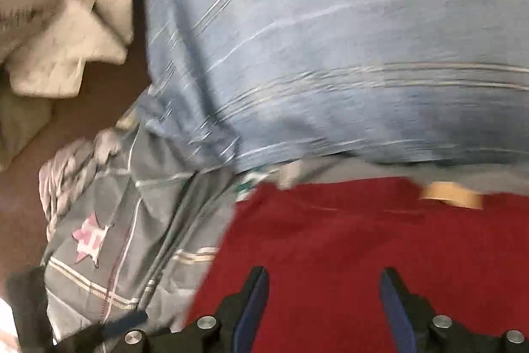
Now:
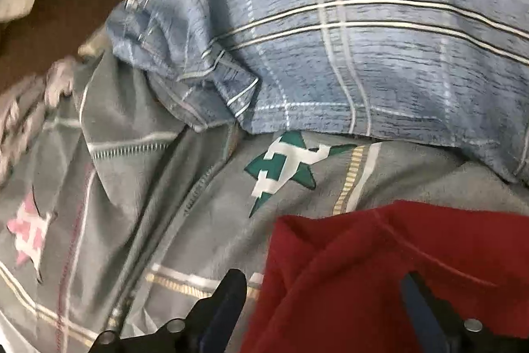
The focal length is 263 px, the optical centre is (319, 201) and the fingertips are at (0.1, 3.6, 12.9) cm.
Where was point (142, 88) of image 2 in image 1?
[167, 149]
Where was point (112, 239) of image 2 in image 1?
[152, 236]
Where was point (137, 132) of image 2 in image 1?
[167, 174]
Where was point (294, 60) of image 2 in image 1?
[252, 122]
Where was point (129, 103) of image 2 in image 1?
[159, 158]
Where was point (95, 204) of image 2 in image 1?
[141, 217]
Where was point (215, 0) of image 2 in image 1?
[205, 91]
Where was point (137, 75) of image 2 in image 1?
[163, 141]
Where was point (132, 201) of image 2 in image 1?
[166, 214]
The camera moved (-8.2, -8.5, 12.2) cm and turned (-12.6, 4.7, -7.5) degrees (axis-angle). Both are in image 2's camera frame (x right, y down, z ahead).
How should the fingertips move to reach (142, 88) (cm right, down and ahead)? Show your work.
Same point in image 1: (167, 149)
Lens distortion: too large to triangulate
Estimated depth ≈ 20.5 cm
Right of the camera ≈ -18.1 cm
Down from the camera ≈ -11.5 cm
Offset = (right, down, depth) − fingertips = (-18.1, -11.5, 20.5) − (0.1, 3.6, 12.9) = (-18.2, -15.1, 7.6) cm
Between the fingers? no
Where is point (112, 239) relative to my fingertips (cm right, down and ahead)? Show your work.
Same point in image 1: (152, 236)
Lens distortion: too large to triangulate
Estimated depth ≈ 17.8 cm
Right of the camera ≈ -18.4 cm
Down from the camera ≈ 3.4 cm
Offset = (right, down, depth) − fingertips = (-18.4, 3.4, 17.8) − (0.1, 3.6, 12.9) = (-18.5, -0.2, 4.9) cm
Between the fingers? no
